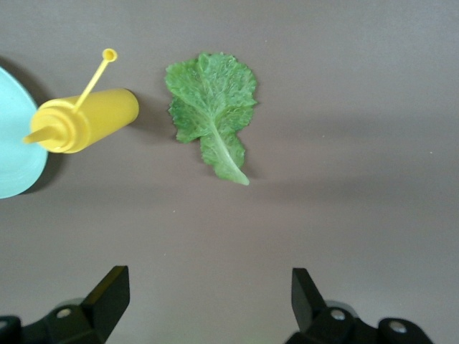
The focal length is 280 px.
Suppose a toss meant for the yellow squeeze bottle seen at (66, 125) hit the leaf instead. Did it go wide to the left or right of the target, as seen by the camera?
right
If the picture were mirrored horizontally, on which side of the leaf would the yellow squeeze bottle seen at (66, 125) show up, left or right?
right
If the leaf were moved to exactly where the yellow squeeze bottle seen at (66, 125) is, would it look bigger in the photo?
yes
